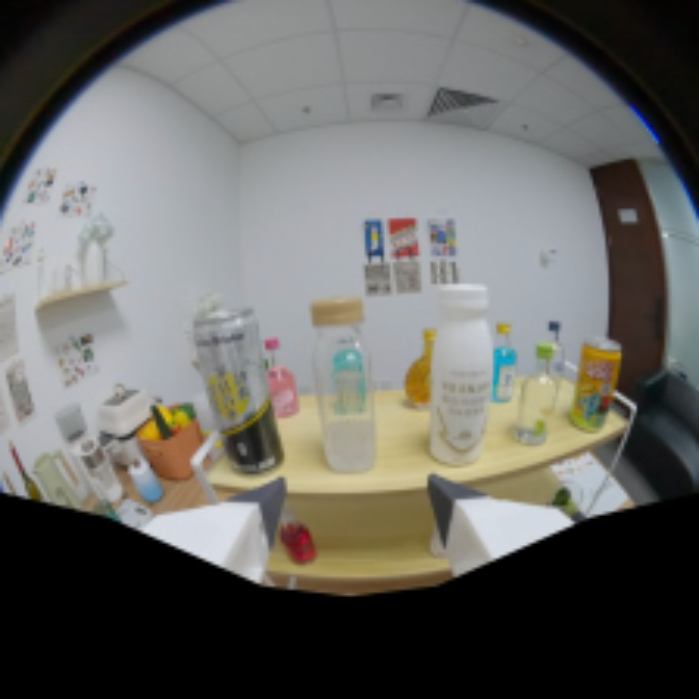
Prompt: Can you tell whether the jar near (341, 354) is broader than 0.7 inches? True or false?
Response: true

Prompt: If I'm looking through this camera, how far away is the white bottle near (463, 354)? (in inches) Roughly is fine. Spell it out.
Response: seven inches

